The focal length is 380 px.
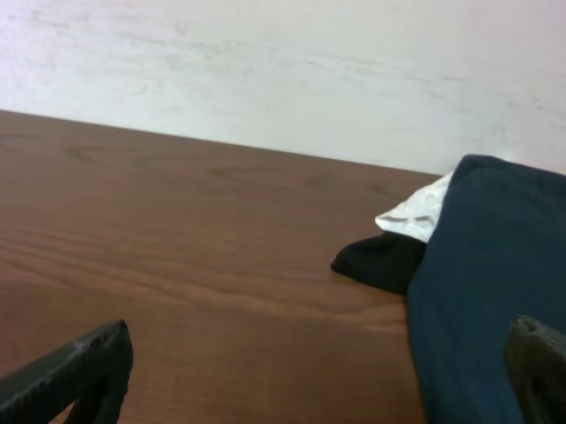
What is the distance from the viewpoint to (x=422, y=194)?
47.3 centimetres

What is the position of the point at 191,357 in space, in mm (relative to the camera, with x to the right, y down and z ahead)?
(-65, 105, 282)

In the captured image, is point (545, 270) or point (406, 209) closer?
point (545, 270)

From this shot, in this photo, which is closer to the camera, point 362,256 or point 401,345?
point 401,345

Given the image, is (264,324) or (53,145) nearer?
(264,324)

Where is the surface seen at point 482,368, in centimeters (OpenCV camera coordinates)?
(14.0, 11.0, 25.6)

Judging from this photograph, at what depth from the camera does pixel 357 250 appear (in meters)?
0.387

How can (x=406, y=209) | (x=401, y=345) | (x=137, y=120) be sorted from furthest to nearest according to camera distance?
(x=137, y=120) → (x=406, y=209) → (x=401, y=345)

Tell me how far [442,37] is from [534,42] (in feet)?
0.417

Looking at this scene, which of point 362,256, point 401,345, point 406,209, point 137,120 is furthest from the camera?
point 137,120

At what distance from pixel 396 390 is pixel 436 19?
0.466 m

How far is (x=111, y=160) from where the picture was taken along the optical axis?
1.731ft

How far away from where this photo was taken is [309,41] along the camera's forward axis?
1.734 feet

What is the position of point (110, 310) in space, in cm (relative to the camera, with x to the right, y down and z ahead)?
(-13.5, 7.8, 31.3)

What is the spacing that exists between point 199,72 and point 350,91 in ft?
0.729

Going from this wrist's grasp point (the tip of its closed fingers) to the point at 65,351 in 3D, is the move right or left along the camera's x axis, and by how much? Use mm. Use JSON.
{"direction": "left", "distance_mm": 51}

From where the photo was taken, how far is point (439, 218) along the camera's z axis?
0.413 meters

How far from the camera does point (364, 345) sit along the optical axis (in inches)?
11.92

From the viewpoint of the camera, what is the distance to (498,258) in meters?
0.342

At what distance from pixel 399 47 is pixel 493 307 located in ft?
1.240

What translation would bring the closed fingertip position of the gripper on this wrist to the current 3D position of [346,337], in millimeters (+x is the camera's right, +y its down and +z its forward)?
(44, 68, 215)

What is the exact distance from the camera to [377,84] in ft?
1.789

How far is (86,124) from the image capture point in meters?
0.624

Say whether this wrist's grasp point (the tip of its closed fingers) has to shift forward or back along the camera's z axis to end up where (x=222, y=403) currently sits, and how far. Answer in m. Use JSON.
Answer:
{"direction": "forward", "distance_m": 0.160}

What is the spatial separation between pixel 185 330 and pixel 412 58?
45.7 centimetres

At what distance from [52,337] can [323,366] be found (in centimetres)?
19.7

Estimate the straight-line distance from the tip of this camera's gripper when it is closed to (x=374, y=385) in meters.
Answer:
0.210
